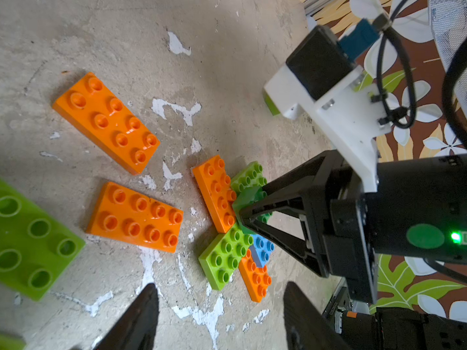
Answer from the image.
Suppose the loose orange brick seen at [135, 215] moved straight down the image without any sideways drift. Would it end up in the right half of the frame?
no
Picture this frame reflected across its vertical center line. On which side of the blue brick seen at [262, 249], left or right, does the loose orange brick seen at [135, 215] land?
right
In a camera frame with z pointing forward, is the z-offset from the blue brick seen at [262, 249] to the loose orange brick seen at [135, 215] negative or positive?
negative
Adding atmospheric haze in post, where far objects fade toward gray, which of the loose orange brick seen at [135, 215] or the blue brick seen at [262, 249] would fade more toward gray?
the blue brick
